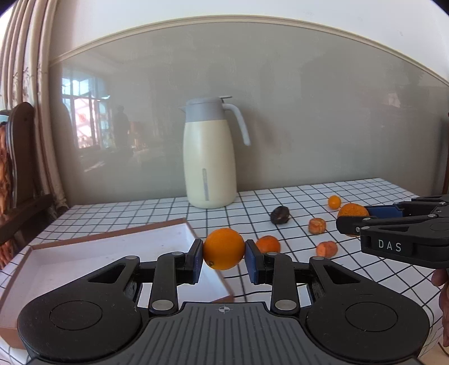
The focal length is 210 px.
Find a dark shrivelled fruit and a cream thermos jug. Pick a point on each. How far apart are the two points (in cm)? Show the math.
Dark shrivelled fruit: pixel (279, 216), depth ≈ 41.4 cm
Cream thermos jug: pixel (209, 160), depth ≈ 48.3 cm
Offset in the image plane ≈ 19.0 cm
Depth offset = 48.3 − 41.4 = 6.9 cm
Distance = √(offset in the image plane² + depth offset²) = √(19.0² + 6.9²) = 20.2 cm
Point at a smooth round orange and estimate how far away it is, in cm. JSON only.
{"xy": [223, 247], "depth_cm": 13.7}
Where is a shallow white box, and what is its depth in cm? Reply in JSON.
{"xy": [50, 265], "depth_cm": 28.1}
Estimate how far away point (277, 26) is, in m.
0.499
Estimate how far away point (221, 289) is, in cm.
22.3
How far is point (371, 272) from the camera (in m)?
0.246
